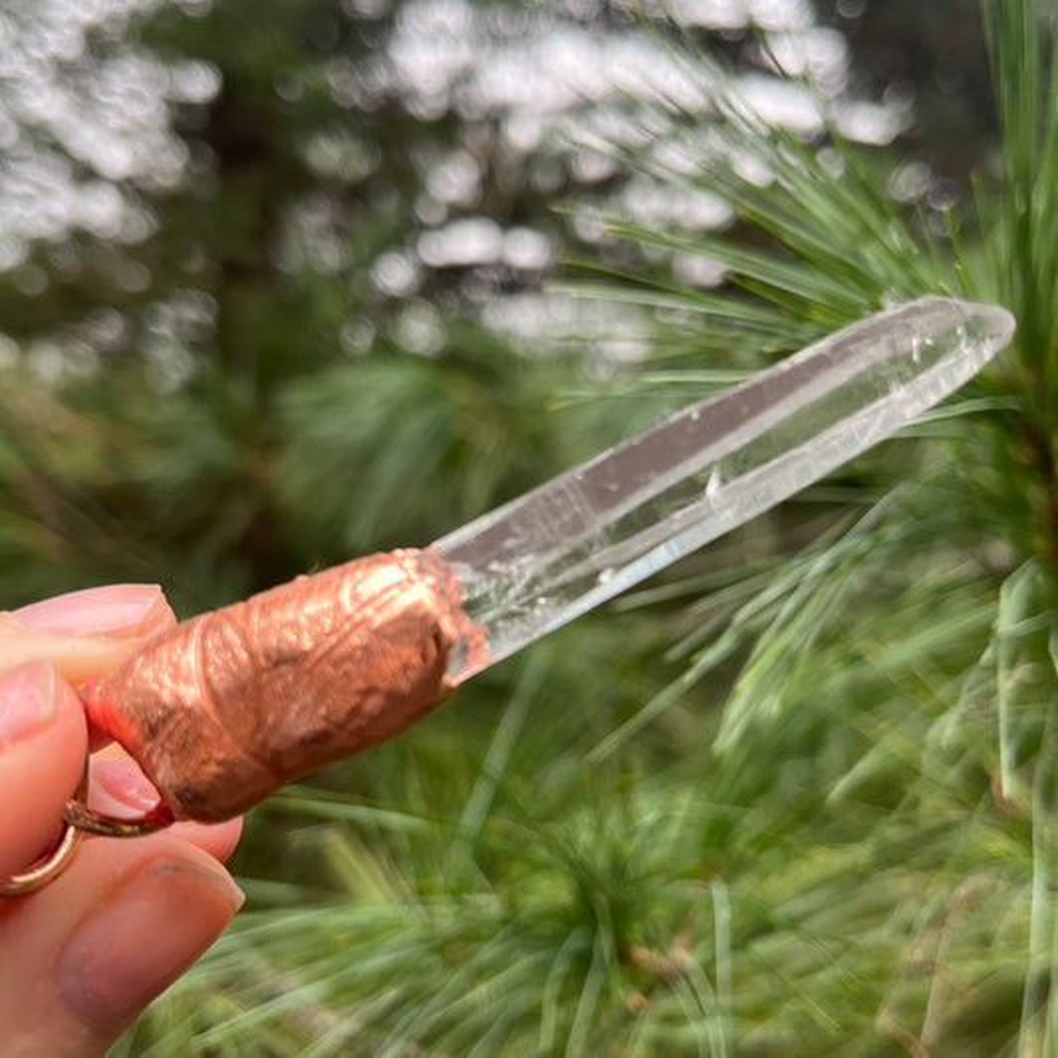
- estimated width of the clear quartz wand located at (709, 469): 0.9 cm
- the copper wire wrap located at (284, 681) width across: 1.2 cm
- dist the copper wire wrap located at (284, 681) to the clear quartz wand located at (709, 469): 3.4 cm
- length estimate for the copper wire wrap located at (284, 681): 2.5 cm
- viewer distance to the copper wire wrap located at (284, 681): 12.4 cm
- the clear quartz wand located at (709, 469) camera depth: 13.1 cm
- the clear quartz wand located at (709, 469) maximum length: 4.4 cm
